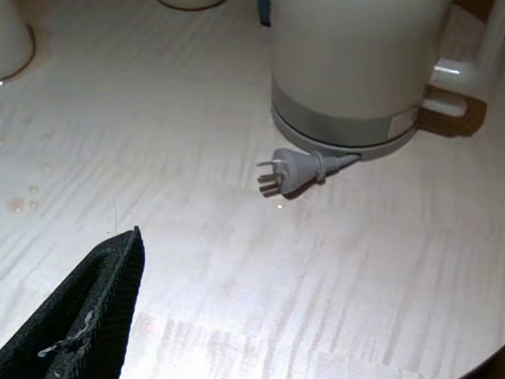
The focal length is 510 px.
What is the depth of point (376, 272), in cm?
37.6
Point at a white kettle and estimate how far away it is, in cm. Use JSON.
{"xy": [358, 29], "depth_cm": 32.9}
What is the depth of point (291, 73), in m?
0.382
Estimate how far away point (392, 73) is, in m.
0.367
